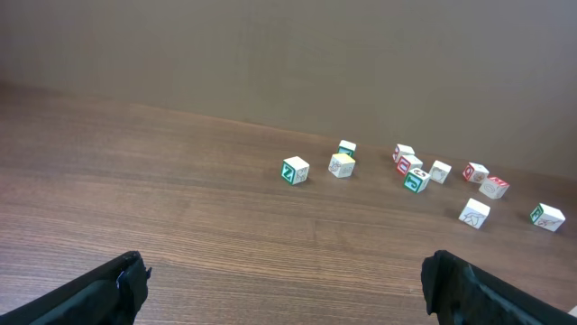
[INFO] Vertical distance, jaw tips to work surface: 0.18 m
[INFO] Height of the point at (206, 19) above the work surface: 0.18 m
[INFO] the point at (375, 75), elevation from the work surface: 0.15 m
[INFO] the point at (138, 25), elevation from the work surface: 0.15 m
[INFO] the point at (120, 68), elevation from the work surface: 0.06 m
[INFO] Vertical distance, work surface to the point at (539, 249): 0.00 m
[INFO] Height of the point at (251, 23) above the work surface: 0.19 m
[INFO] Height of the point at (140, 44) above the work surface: 0.12 m
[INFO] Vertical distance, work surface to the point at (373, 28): 0.23 m
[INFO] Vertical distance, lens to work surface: 0.25 m
